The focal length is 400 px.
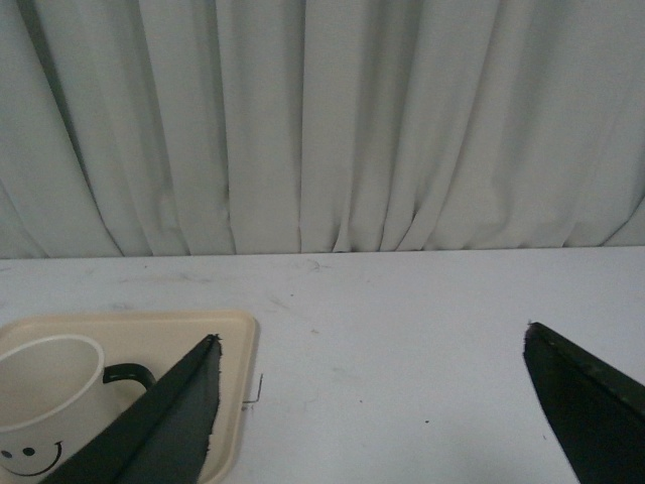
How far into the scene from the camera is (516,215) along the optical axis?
2.008ft

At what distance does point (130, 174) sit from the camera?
532 millimetres

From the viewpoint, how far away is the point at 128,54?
1.501ft

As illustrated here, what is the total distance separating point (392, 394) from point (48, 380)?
0.32 metres

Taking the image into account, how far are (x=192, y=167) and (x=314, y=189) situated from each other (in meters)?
0.17

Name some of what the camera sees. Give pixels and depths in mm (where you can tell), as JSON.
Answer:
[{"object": "handle", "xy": [129, 374], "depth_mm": 331}, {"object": "mug", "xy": [45, 404]}]

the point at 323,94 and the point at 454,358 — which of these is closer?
the point at 454,358

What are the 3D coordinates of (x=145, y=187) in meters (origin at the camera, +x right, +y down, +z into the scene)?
(-0.244, -0.082, 0.550)

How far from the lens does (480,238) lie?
2.106ft

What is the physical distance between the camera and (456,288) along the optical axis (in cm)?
56.5

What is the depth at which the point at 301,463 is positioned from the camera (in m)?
0.35

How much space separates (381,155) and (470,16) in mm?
191

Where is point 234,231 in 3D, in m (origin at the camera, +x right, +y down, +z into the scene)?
(-0.134, -0.023, 0.609)

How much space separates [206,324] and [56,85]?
34.6cm

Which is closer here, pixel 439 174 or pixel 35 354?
pixel 35 354

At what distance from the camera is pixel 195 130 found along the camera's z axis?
50.7 centimetres

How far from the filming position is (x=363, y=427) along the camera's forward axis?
1.239ft

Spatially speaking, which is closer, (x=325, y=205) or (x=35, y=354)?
(x=35, y=354)
